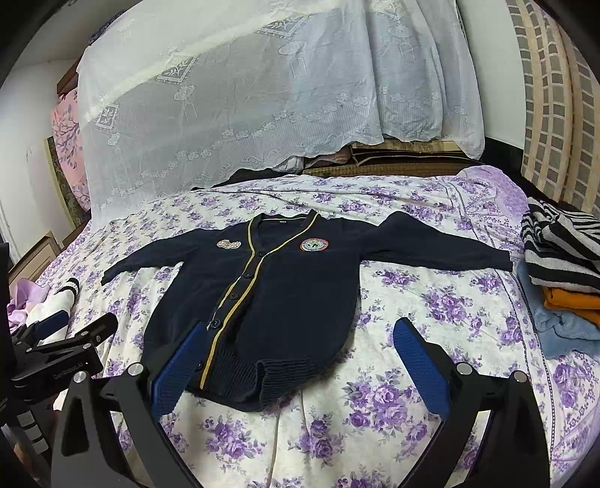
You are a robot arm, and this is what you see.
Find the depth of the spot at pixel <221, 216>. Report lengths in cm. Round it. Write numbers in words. Sixty-three centimetres
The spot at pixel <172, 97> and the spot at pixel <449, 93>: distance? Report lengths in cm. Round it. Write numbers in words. One hundred seven centimetres
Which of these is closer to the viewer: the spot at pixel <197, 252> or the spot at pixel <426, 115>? The spot at pixel <197, 252>
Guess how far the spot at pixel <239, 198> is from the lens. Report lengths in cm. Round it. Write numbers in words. Seventy centimetres
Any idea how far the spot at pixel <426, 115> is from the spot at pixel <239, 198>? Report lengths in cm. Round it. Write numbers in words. Seventy-one centimetres
